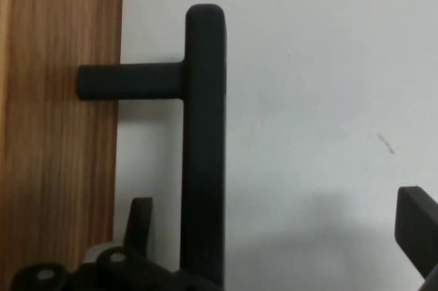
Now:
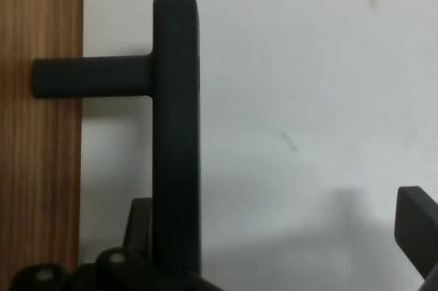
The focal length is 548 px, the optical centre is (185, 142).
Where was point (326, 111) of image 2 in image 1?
[426, 116]
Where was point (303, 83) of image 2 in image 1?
[403, 90]
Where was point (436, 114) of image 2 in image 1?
out of view
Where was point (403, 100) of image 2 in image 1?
out of view
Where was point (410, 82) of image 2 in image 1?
out of view
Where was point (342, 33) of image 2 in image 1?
out of view
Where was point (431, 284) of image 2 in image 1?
on the gripper
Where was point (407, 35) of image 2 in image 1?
out of view
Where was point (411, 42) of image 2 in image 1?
out of view
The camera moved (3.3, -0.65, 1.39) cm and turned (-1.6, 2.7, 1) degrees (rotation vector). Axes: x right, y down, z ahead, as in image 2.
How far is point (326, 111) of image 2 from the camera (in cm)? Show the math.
Same point in image 1: (426, 116)
Lens distortion: small
Corrected for the turn = (426, 116) rotated by (1.6, -2.7, -1) degrees = (396, 97)
Shift in x = 396 − 326 = 70 px
Pixels from centre = 396 − 185 = 211 px
Depth = (focal length × move right − pixels from centre × move ahead) / shift = (548 × 3.3 − 211 × 1.39) / 70 = (1808.4 − 293.29) / 70 = 1515.11 / 70 = 21.6 cm
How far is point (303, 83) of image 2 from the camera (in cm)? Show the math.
Same point in image 1: (403, 90)
Lens distortion: small
Corrected for the turn = (403, 90) rotated by (1.6, -2.7, -1) degrees = (373, 72)
Shift in x = 373 − 303 = 70 px
Pixels from centre = 373 − 185 = 188 px
Depth = (focal length × move right − pixels from centre × move ahead) / shift = (548 × 3.3 − 188 × 1.39) / 70 = (1808.4 − 261.32) / 70 = 1547.08 / 70 = 22.1 cm
